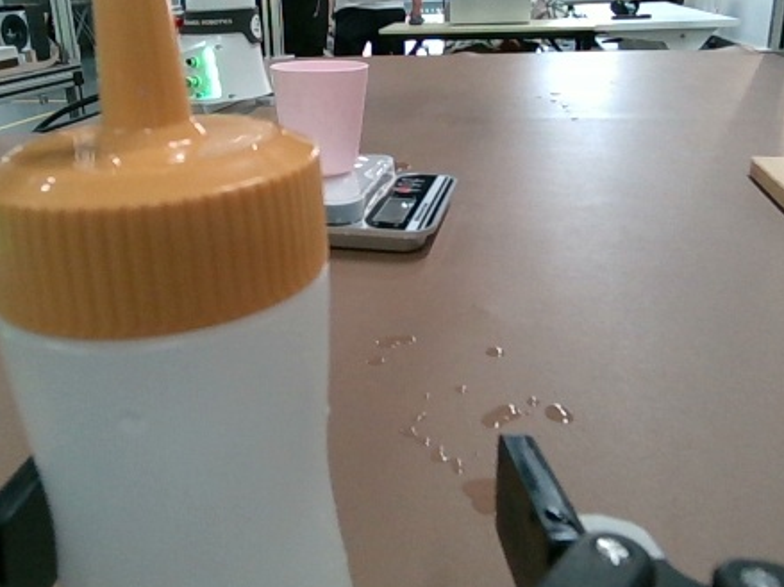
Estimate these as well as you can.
- gripper to the bottle located at (156, 247) move?? left right up down fwd back
a: 12 mm left, 63 mm up, 75 mm back b: 12 mm left, 63 mm down, 75 mm back
- a
- Where does the pink cup located at (318, 93) lie vertically with respect to the gripper's line of approach, according to the wrist camera?
a: 94 mm down b: 94 mm up
- b
- how far forward must the claw go to be level with the pink cup located at (318, 93)
a: 1617 mm b: 357 mm c: 760 mm
- b
